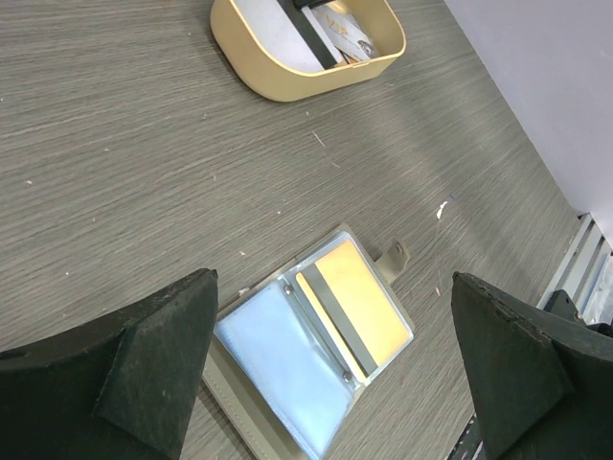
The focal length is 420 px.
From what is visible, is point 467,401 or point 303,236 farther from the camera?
point 467,401

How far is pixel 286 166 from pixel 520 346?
0.834 feet

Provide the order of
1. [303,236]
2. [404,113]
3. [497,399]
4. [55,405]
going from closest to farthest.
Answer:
[55,405] < [497,399] < [303,236] < [404,113]

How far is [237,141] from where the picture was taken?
0.308 meters

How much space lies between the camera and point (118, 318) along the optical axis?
0.338ft

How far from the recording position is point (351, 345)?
10.92 inches

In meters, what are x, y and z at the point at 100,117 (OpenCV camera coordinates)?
(-0.125, -0.068, 0.262)

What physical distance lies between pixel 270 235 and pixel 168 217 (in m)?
0.069

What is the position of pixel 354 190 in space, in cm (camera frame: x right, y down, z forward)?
(4.2, -3.4, 35.3)

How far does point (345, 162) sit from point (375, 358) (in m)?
0.167

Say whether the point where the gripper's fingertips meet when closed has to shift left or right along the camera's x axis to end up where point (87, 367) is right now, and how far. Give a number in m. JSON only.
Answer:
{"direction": "left", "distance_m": 0.049}

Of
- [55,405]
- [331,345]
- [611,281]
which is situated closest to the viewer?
[55,405]

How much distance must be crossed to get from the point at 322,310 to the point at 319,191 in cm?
10.1

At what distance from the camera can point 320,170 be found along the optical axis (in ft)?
1.118

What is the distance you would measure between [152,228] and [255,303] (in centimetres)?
7.5

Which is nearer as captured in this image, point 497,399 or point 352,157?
point 497,399

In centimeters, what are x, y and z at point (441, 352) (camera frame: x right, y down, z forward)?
(11.4, 10.3, 33.9)

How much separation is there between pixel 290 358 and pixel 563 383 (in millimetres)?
189

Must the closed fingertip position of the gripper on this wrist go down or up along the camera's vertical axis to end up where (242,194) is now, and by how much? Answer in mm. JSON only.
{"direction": "up", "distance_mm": 44}

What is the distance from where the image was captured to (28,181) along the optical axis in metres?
0.229

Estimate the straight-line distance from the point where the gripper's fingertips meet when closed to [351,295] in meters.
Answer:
0.144

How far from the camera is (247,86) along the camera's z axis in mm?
331

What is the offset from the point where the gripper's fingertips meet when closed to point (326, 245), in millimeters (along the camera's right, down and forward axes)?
(4, -7, 148)

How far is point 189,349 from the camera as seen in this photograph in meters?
0.124

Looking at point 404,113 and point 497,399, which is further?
point 404,113

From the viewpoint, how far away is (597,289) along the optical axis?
52.0 cm

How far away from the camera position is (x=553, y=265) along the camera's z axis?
0.489m
